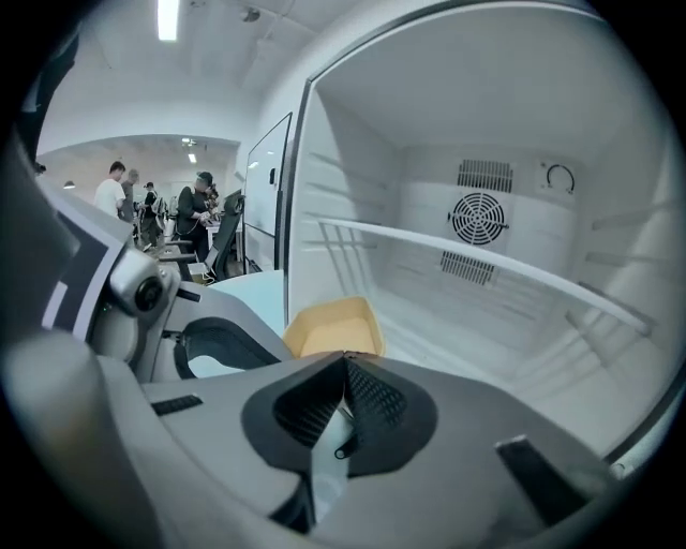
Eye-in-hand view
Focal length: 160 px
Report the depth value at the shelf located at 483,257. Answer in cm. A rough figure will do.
9 centimeters
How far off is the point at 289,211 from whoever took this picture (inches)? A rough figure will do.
8 inches
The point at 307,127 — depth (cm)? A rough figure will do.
16 centimeters
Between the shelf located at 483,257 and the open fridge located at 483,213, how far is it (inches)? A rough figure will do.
7 inches
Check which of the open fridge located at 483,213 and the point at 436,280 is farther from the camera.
The point at 436,280
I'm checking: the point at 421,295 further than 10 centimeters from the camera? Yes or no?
Yes
